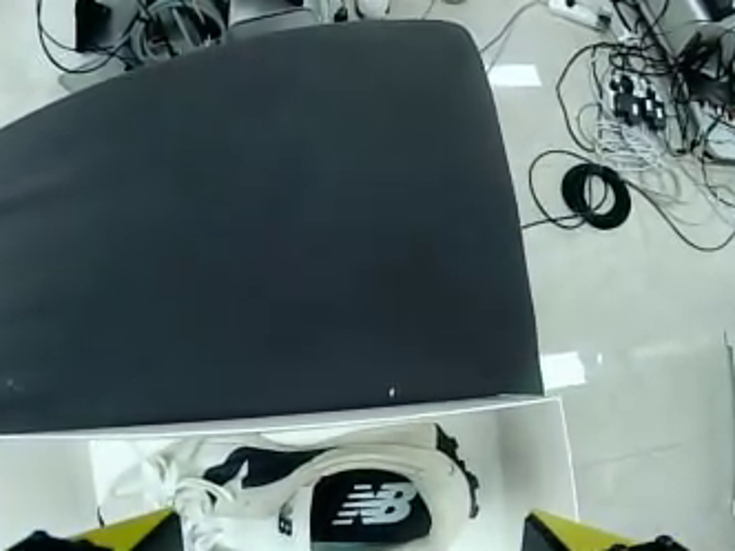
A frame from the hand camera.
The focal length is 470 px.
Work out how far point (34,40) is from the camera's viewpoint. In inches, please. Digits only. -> 63.4
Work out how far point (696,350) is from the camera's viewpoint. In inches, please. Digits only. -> 41.7
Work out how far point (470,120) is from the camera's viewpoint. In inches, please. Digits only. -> 16.1
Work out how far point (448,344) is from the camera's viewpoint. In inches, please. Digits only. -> 14.2
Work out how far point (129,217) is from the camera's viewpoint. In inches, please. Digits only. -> 16.2
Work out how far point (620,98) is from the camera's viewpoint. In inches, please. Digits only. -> 47.2
